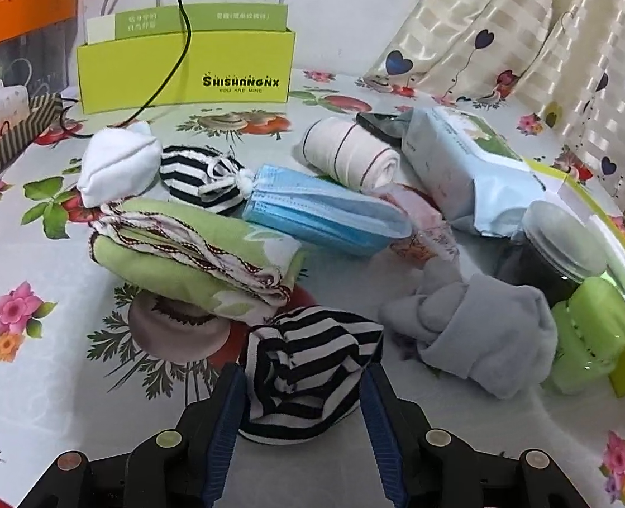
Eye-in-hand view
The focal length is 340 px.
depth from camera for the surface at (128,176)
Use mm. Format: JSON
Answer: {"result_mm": 200}
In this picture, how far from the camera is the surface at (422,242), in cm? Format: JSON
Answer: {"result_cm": 17.1}
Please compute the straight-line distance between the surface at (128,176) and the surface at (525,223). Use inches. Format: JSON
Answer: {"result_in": 10.1}
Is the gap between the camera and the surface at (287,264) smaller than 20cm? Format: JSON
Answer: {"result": true}
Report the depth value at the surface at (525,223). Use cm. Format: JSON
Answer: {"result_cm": 18.9}
